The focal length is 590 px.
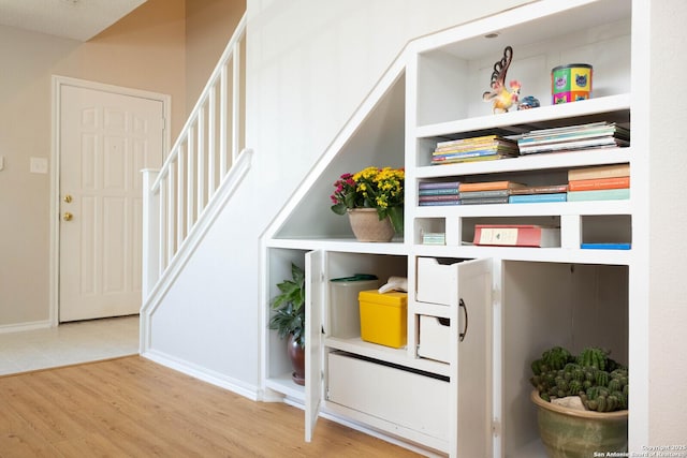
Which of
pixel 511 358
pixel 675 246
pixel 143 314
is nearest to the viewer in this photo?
pixel 675 246

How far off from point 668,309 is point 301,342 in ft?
5.18

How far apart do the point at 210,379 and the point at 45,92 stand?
114 inches

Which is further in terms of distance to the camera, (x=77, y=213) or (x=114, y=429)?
(x=77, y=213)

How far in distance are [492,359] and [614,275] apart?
0.78 meters

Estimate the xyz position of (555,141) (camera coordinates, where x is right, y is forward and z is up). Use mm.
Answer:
(656, 1834, 272)

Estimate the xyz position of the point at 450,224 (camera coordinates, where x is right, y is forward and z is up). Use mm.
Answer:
(376, 2084, 15)

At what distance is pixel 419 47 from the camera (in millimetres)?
2170

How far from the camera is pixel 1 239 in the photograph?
4.46 meters

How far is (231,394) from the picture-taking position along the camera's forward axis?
2.95 m

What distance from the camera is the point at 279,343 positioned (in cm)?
290

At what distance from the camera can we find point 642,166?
1607 millimetres

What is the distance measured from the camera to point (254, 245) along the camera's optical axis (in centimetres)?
291

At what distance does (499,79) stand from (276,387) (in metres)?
1.69

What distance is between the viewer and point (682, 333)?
1.63 m

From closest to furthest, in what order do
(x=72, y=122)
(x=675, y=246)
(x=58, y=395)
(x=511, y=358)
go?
(x=675, y=246) < (x=511, y=358) < (x=58, y=395) < (x=72, y=122)

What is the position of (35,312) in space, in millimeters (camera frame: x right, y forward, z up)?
(-2402, 4629, -654)

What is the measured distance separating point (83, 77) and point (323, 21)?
10.2 ft

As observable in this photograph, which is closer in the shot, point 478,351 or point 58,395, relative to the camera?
point 478,351

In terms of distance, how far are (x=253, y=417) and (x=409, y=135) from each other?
4.58 ft

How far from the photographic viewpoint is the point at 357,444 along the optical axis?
229cm

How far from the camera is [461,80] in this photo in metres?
2.41
